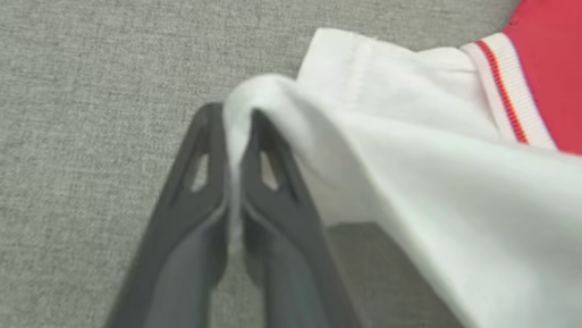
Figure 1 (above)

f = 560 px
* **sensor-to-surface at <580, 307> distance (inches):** 5
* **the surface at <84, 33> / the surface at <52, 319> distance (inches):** 3
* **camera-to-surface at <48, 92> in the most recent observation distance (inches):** 6
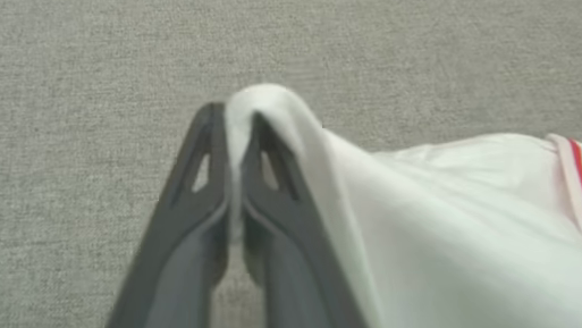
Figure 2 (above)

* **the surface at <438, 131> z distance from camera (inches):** 9
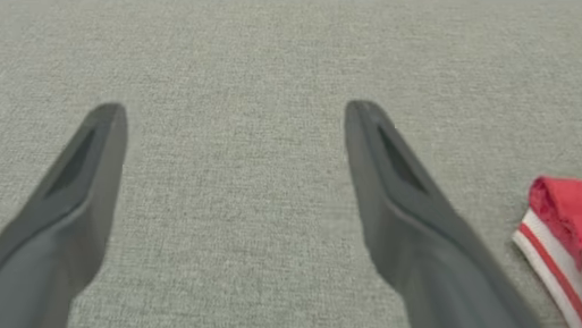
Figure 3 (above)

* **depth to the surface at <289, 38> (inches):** 14
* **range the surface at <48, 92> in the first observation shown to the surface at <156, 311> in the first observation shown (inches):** 4
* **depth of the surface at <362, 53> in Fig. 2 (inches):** 9
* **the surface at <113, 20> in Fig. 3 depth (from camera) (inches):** 15
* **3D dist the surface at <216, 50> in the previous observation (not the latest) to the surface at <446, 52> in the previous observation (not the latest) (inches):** 4
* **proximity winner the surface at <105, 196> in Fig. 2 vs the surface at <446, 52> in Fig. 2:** surface at <105, 196> in Fig. 2
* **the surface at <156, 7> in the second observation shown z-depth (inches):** 10
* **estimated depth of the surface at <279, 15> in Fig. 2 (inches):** 10
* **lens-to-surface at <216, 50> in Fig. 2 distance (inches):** 9
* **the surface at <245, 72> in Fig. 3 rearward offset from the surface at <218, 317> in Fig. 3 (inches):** 4
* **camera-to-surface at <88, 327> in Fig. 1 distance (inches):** 5
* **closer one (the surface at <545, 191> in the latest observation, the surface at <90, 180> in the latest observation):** surface at <90, 180> in the latest observation
